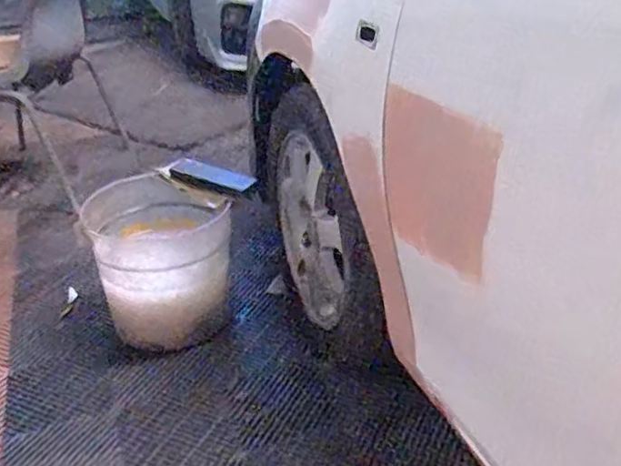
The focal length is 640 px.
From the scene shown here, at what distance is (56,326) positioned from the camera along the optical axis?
4.911 feet

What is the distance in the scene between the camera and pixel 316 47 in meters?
1.03

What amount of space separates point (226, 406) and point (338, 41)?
737 mm

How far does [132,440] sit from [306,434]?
0.33 meters

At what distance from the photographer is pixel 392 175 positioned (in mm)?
865

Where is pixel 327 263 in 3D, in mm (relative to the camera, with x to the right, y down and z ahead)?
(35, 61, 1301)

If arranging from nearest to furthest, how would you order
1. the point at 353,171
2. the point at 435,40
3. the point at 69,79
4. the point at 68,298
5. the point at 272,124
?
the point at 435,40
the point at 353,171
the point at 272,124
the point at 68,298
the point at 69,79

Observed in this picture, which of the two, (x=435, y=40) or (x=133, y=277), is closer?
(x=435, y=40)

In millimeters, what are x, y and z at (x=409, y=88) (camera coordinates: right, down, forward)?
(120, -175, 780)

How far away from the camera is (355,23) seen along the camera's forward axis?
0.91 meters

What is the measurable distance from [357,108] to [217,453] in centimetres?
68.6

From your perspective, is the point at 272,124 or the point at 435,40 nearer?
the point at 435,40

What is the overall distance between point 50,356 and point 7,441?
0.784 ft

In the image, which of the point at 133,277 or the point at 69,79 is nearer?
the point at 133,277

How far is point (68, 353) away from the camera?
1401mm

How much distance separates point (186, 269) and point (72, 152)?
1.25 metres

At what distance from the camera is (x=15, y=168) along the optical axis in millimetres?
2246

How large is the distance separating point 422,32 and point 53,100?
176.6cm

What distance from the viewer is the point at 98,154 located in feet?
8.02

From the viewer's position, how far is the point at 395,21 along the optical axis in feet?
2.68

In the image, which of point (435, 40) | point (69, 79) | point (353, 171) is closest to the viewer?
point (435, 40)

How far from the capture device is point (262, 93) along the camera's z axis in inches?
55.62

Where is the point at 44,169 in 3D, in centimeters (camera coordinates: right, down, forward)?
(-94.7, -22.5, 229.0)
